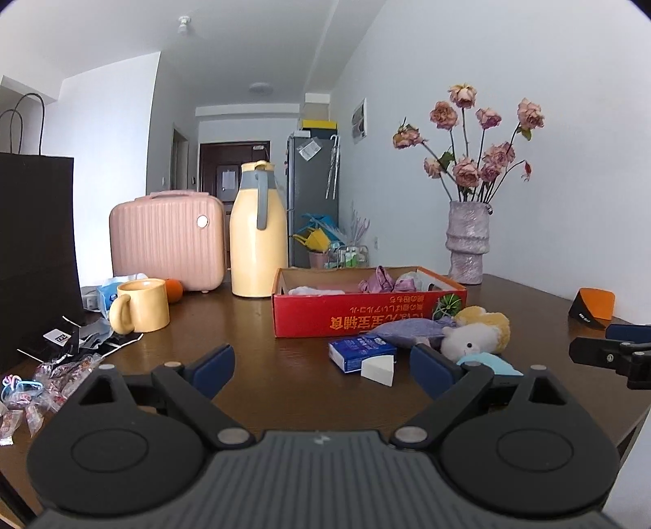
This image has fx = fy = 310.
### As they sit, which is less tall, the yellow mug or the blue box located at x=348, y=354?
the blue box

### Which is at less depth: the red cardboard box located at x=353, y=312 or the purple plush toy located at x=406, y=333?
the purple plush toy

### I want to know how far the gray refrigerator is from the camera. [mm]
about 3274 mm

